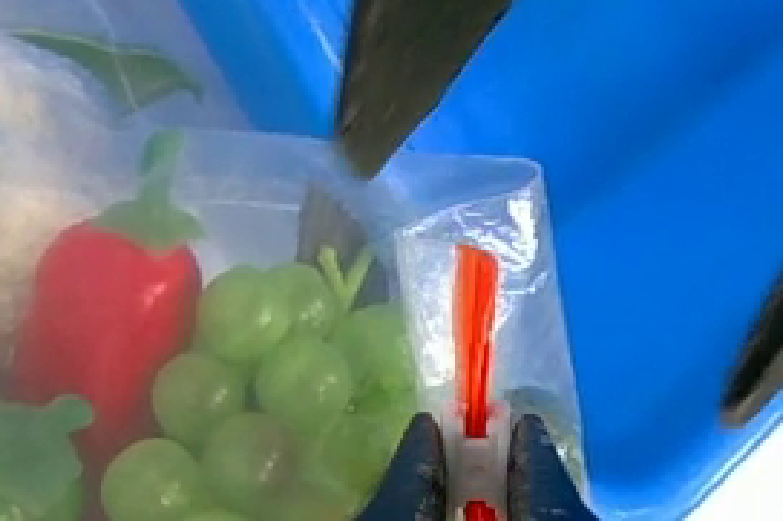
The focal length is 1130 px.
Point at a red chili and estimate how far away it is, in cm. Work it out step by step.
Position in the image: (110, 312)
Endpoints: (40, 259), (190, 325)
Apparent span = sqrt((190 - 40)^2 + (325 - 259)^2) = 164 px
Real span: about 3.4 cm
Depth = focal length * real span / apparent span = 1130 * 3.4 / 164 = 23.4 cm
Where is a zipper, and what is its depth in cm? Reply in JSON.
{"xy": [476, 326], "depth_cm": 14.6}
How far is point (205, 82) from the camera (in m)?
0.336
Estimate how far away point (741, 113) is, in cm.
45.1
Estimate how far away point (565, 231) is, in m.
0.424
